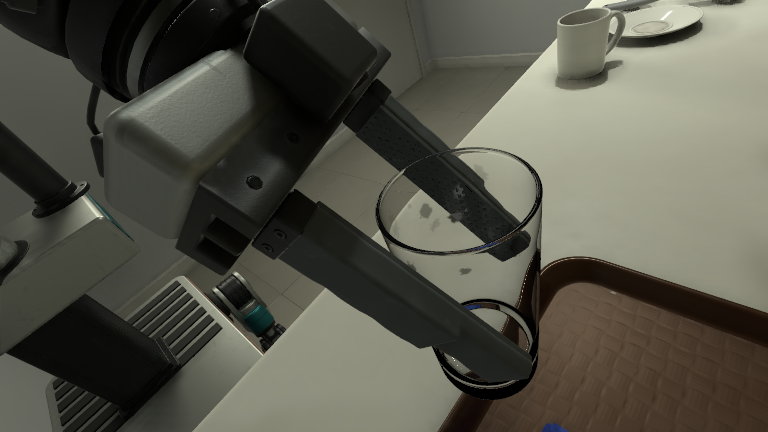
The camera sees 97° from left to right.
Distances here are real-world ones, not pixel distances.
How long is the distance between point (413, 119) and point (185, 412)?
0.699 m

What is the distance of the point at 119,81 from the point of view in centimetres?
11.9

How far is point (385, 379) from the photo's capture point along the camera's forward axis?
32.3 cm

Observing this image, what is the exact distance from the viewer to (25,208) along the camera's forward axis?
151.7cm

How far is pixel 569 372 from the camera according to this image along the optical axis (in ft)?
0.915

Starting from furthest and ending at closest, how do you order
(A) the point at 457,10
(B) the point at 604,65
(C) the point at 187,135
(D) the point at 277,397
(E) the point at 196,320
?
(A) the point at 457,10 → (E) the point at 196,320 → (B) the point at 604,65 → (D) the point at 277,397 → (C) the point at 187,135

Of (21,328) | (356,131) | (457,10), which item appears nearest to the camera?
(356,131)

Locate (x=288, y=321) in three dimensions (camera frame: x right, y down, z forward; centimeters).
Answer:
(-44.4, 49.0, 158.1)

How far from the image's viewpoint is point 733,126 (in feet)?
1.395

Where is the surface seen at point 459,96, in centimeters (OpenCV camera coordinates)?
(61.2, -96.9, 275.9)

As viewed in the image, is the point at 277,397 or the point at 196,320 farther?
the point at 196,320

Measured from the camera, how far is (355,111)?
180 millimetres

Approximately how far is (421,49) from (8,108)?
283.2 centimetres

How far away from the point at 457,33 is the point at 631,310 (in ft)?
10.562

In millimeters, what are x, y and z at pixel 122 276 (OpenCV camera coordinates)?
(-1428, 330, 1858)

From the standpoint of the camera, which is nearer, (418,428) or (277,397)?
(418,428)

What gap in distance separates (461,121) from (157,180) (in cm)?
253.2

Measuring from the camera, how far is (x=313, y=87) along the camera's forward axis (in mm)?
114

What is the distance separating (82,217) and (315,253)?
1.857 ft

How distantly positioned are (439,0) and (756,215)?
316.9 centimetres

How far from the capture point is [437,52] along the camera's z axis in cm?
325.4

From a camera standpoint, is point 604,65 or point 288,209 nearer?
point 288,209

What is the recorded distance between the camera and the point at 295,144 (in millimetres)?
114
